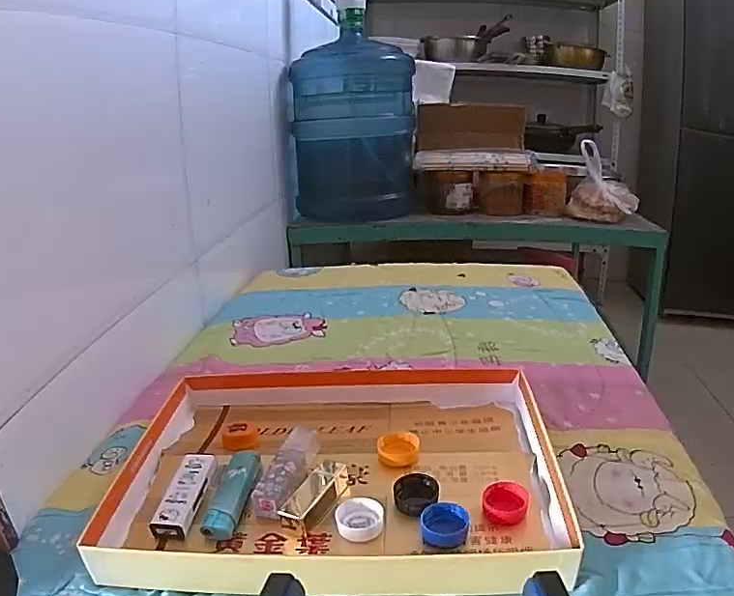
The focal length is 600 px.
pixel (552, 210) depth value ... 1.3 m
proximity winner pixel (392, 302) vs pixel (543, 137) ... pixel (392, 302)
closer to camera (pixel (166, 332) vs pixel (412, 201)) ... pixel (166, 332)
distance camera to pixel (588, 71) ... 2.1 m
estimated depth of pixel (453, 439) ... 0.5 m
